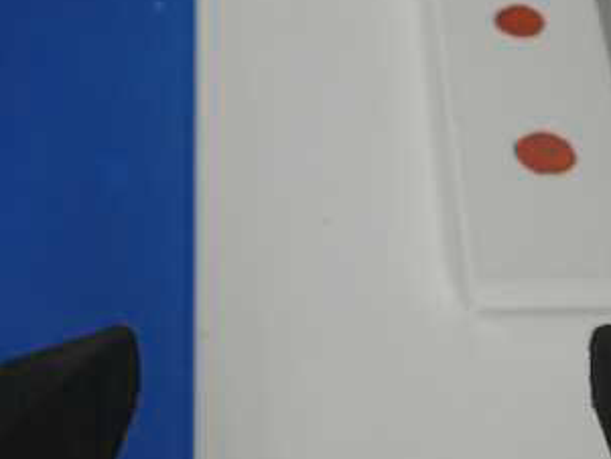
am i right that the surface at 374,311 is further from camera than the surface at 72,31 Answer: No.
How far is the surface at 72,31 from the surface at 374,311? In cm, please. Leave out the unit. Answer: 16.3
Let me know the depth of the surface at 70,161. In cm, please. Leave out the unit. Answer: 43.6
So how far away from us is the surface at 500,163 in this picture? In cm, please. Leave out the unit. Answer: 41.6
The surface at 47,291: more than 80 cm from the lens or not? Answer: No.
Could you estimate how far the surface at 569,395 is from the camera? In cm, please. Leave out the unit. Answer: 37.3
At what distance from the camera does the surface at 307,165 appear? In cm, please. Leave out the unit. Answer: 43.3
